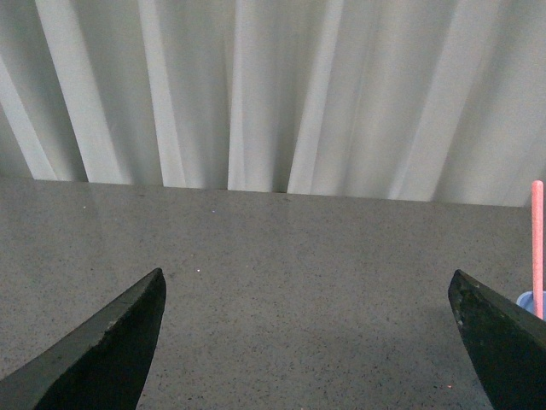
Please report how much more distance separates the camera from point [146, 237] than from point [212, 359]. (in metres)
0.182 metres.
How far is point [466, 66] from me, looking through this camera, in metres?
0.520 metres.
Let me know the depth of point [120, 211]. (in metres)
0.617 metres.
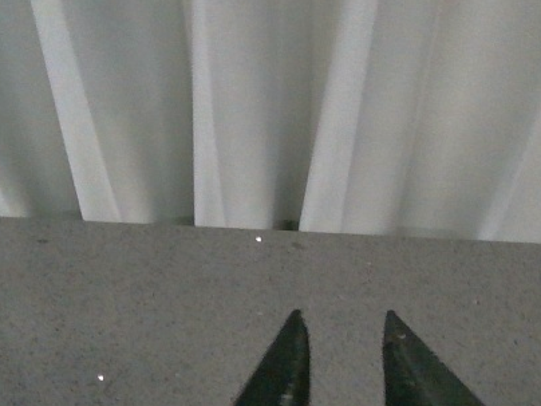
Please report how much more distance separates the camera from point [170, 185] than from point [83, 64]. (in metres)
0.132 metres.
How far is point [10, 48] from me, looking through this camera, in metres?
0.528 metres.
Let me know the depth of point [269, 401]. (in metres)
0.072 metres.
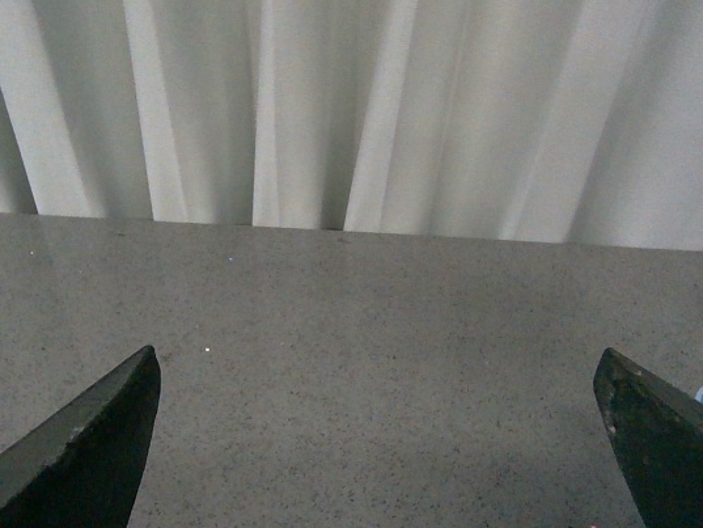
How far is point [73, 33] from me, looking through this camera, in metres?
0.553 metres.
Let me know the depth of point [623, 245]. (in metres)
0.696 metres.
